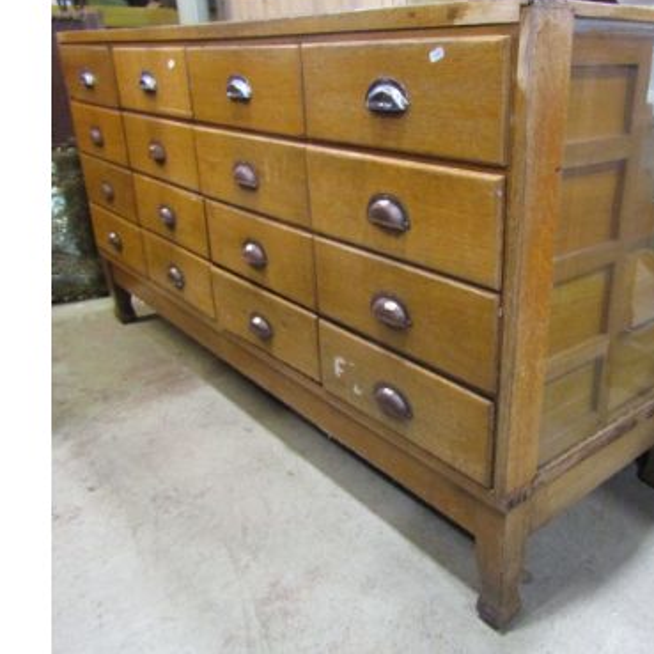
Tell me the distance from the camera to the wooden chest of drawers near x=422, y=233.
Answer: Around 5.1ft.
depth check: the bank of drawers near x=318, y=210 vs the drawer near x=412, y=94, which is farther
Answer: The bank of drawers.
